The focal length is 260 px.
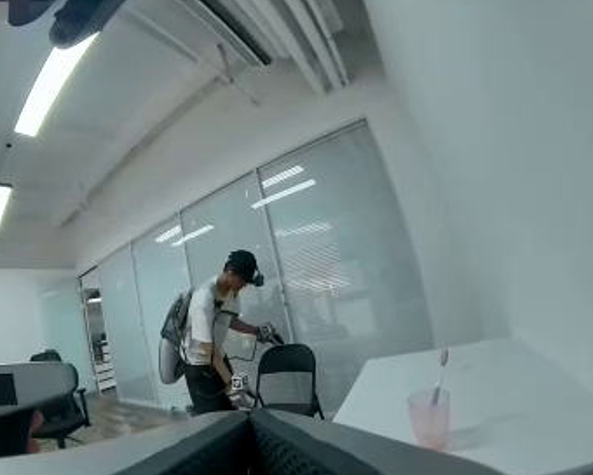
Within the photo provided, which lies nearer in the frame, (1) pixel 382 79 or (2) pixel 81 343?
(1) pixel 382 79

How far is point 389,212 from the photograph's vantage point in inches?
76.66

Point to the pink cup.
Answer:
[431,419]

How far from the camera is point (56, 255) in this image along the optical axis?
3.598 metres

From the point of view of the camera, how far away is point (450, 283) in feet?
5.607

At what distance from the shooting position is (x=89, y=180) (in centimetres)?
296.2

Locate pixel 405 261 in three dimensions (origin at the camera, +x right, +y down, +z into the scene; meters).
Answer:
(0.781, 0.152, 1.864)

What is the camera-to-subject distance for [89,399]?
10.204 ft

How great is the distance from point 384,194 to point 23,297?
519.7cm

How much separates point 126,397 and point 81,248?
108.09 inches

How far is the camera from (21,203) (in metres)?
2.759

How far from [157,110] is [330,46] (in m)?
1.808

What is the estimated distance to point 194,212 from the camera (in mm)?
2699

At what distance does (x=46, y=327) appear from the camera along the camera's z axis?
2.989 m

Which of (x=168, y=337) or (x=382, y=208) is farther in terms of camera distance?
(x=382, y=208)

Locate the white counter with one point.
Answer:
(536, 423)

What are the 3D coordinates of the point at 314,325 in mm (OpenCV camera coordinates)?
(161, 708, 2073)

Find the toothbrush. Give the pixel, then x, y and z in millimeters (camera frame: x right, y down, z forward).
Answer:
(443, 362), at (290, 225, 448)

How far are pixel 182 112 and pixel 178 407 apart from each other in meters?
3.518

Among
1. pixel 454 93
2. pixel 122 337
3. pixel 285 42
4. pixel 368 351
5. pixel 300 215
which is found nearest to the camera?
pixel 454 93
